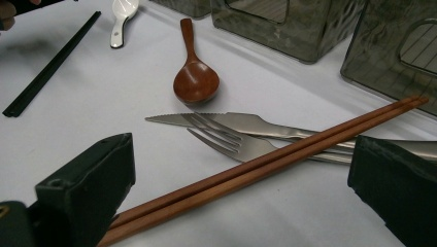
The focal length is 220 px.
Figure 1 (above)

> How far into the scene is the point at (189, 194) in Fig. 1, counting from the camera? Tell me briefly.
I'd say 136 millimetres.
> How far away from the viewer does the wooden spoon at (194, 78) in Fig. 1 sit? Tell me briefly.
The camera is 205 millimetres from the wooden spoon at (194, 78) in Fig. 1.
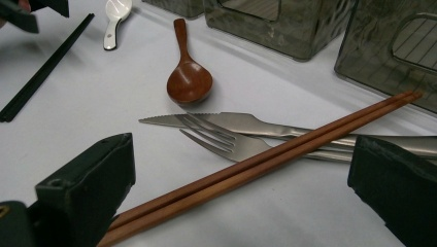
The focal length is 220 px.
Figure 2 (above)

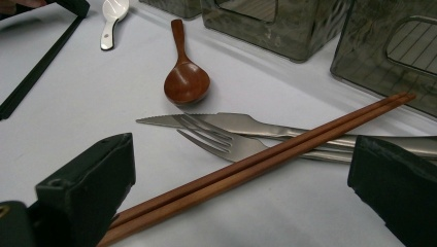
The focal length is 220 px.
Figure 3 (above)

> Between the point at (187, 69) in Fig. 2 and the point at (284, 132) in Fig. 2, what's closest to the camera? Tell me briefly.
Closer: the point at (284, 132) in Fig. 2
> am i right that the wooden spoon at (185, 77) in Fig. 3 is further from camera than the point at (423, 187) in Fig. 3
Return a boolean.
True
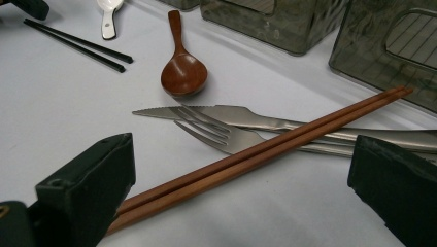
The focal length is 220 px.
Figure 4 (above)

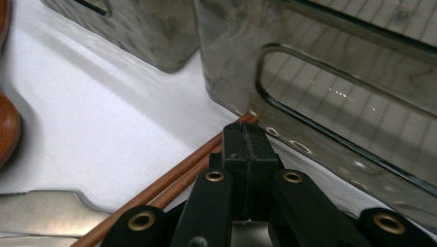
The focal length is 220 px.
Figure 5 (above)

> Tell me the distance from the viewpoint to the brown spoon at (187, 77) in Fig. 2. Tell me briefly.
203 millimetres or so.
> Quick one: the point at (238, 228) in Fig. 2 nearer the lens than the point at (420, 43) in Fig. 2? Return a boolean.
True
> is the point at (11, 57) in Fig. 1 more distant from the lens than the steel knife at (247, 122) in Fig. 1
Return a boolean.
True
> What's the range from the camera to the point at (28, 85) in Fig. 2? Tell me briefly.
It's roughly 254 millimetres from the lens.
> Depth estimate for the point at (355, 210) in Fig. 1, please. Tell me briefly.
Depth: 127 millimetres.
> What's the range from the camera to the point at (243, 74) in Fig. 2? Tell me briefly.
The point at (243, 74) in Fig. 2 sits about 216 millimetres away.
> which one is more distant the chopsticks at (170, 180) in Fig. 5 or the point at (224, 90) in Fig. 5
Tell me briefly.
The point at (224, 90) in Fig. 5 is the farther one.
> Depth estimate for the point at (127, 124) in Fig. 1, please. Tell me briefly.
Maybe 194 millimetres.
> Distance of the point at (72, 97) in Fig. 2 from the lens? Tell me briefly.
231 millimetres.
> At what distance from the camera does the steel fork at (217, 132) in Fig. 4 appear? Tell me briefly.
I'd say 166 millimetres.
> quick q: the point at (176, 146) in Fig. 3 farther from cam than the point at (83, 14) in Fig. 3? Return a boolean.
False
